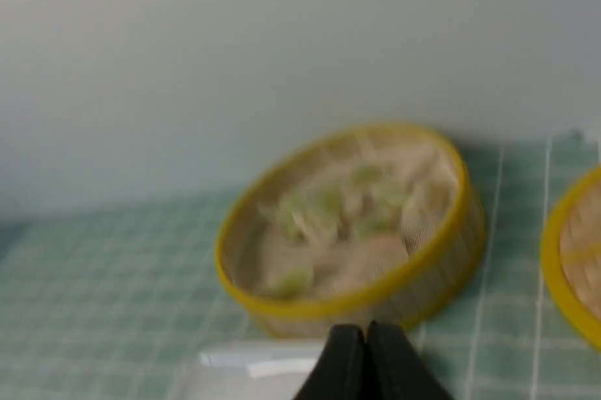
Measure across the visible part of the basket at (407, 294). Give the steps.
True size ≈ 26.6 cm
Edge pixels: (217, 243), (484, 217)
Size in pixels = √((484 - 217)² + (243 - 217)²) = 268 px
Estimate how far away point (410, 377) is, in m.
0.09
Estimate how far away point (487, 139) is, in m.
0.64
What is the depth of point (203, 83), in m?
0.66
